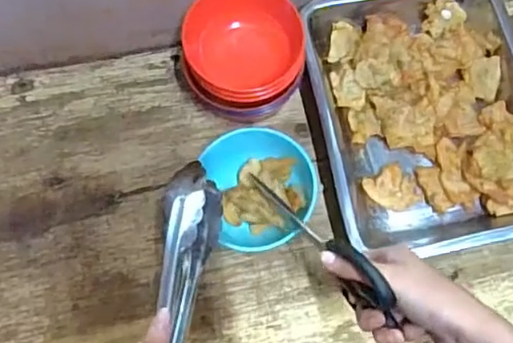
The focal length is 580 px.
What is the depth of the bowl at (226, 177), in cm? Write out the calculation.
Edges: (258, 127), (258, 252)
Actual size ≈ 11.8 cm
Size in the image = 252 - 127 = 125 px
Distance from the camera = focal length × actual size / size in the image = 580 × 11.8 / 125 = 54.8 cm
